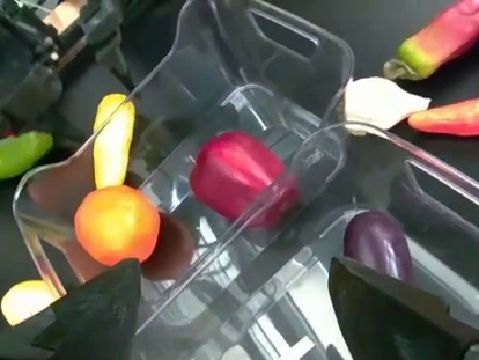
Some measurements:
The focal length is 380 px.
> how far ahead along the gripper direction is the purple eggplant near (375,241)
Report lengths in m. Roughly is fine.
0.13 metres along the approach axis.
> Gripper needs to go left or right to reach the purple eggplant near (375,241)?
Looks like right.
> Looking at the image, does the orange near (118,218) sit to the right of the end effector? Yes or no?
No.
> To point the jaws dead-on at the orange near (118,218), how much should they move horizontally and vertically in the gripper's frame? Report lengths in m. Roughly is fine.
It's 0.09 metres left and 0.06 metres down.
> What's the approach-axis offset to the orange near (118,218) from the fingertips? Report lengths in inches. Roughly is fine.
Still 8 inches.
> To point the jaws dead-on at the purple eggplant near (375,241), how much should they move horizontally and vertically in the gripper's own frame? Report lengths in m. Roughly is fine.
Go 0.10 metres right and 0.05 metres down.
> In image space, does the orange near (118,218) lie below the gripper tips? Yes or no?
No.
